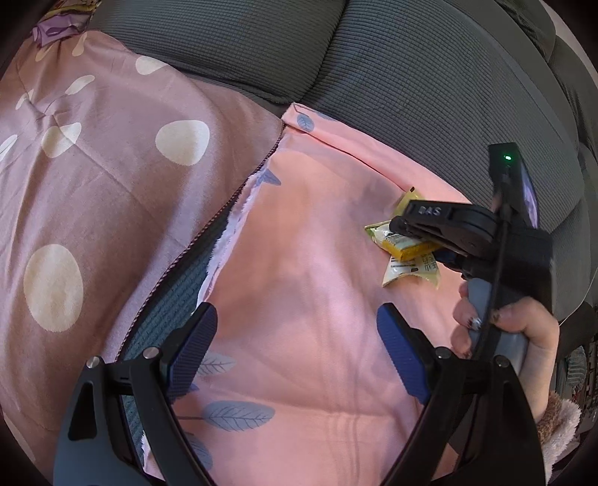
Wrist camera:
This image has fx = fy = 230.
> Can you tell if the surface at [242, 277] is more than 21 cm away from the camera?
no
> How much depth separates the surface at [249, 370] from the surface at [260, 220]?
roughly 4.6 cm
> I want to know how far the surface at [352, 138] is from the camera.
roughly 30.7 cm
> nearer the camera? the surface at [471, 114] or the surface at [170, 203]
the surface at [170, 203]
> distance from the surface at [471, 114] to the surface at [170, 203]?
roughly 41.4 cm
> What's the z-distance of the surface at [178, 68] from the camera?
roughly 25.4 cm
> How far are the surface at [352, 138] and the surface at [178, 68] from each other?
roughly 31.4 cm
